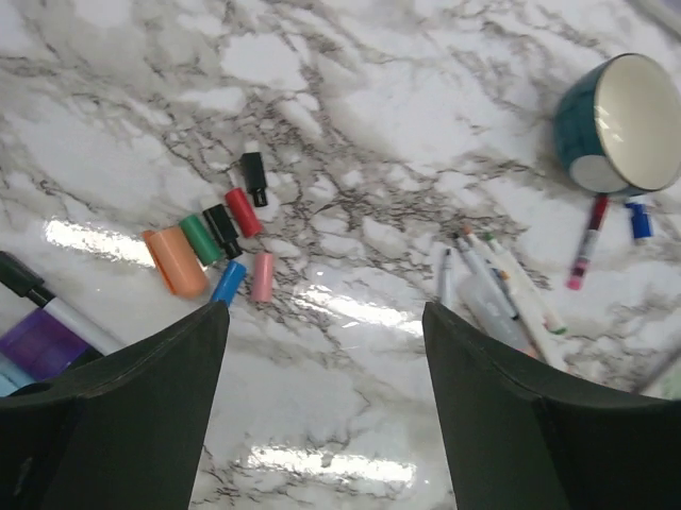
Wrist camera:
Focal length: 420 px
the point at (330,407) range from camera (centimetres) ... 28
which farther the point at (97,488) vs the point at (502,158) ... point at (502,158)
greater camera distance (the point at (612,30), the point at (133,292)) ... point at (612,30)
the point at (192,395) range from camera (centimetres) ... 12
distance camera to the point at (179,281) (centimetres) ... 23
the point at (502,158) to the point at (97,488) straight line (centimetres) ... 36
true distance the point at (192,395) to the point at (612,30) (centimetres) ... 52
